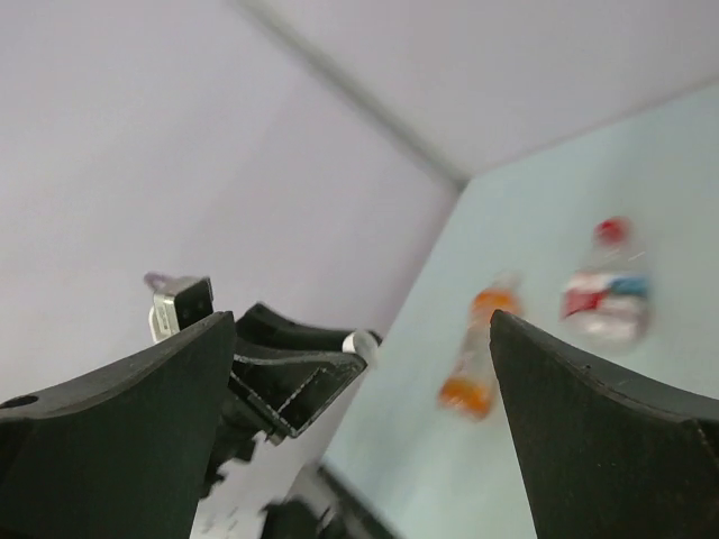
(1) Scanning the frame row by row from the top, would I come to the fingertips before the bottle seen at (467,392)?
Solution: Yes.
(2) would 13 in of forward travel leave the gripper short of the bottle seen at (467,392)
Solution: No.
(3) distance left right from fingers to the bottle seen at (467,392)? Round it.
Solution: That's 13 cm right.
